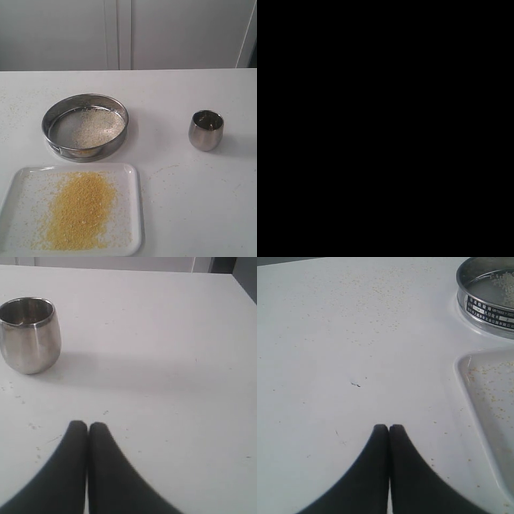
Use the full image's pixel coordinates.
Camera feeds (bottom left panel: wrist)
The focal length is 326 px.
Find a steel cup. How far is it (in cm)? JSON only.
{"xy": [28, 336], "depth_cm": 36.3}
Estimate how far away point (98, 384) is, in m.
0.395
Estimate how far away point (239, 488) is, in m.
0.287
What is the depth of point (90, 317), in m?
0.536
